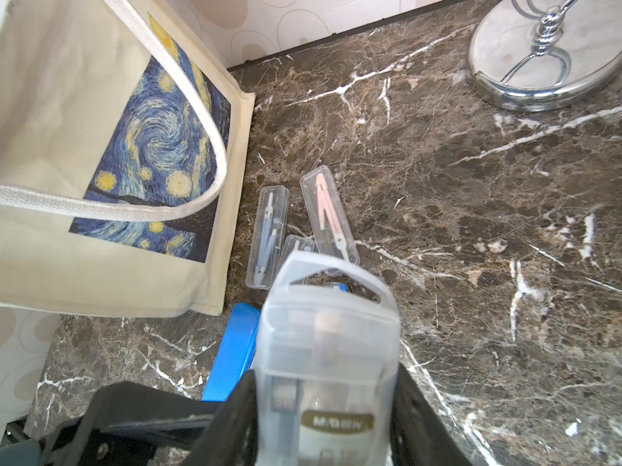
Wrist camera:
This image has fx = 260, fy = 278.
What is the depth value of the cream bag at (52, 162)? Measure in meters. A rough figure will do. Maybe 0.21 m.
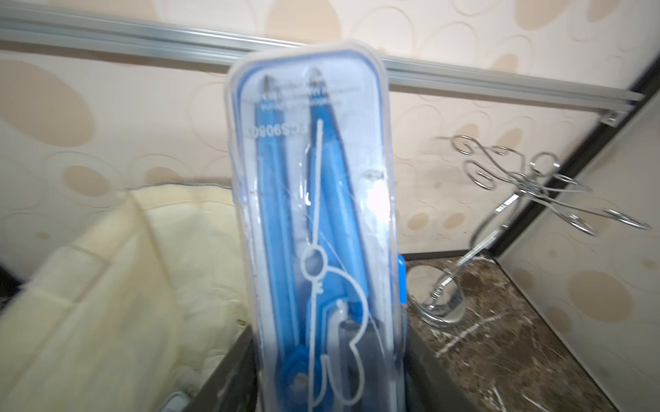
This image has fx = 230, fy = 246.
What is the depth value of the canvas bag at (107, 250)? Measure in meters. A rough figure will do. Maybe 0.21 m.
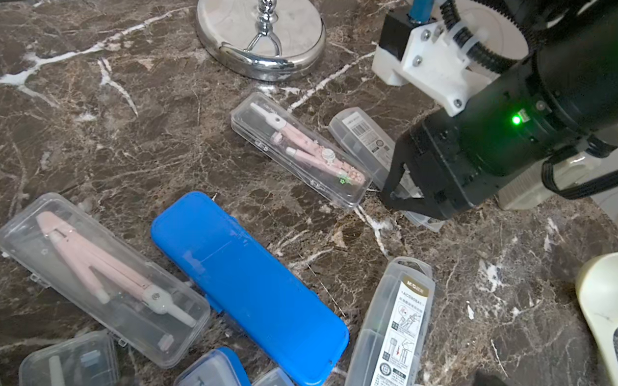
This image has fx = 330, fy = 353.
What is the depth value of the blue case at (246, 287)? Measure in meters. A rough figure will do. Maybe 0.23 m.
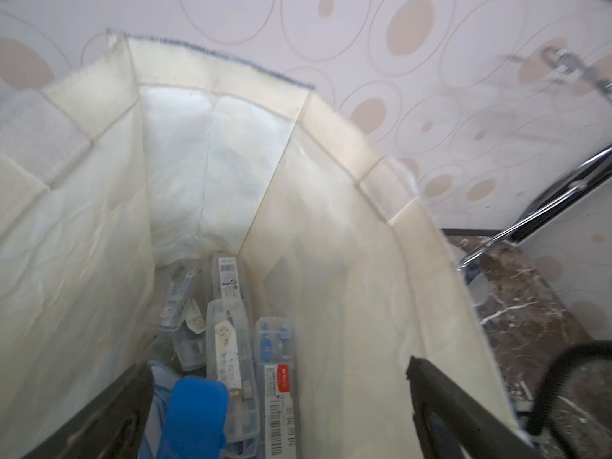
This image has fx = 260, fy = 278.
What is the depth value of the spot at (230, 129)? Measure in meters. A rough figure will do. Maybe 0.23 m.
